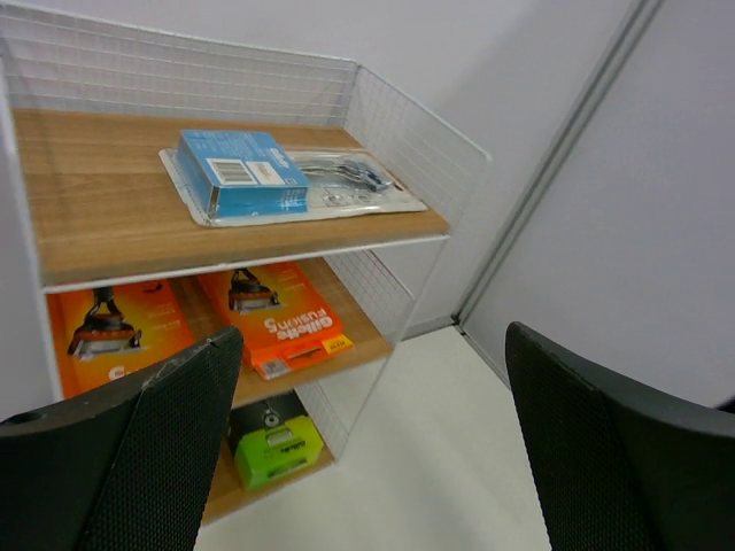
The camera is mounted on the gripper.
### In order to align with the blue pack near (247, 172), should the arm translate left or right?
Confirmed: left.

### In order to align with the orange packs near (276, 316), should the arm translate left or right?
Confirmed: left.

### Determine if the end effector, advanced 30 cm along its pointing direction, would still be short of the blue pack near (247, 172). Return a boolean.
False

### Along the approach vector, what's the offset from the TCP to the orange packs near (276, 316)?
170 mm along the approach axis.

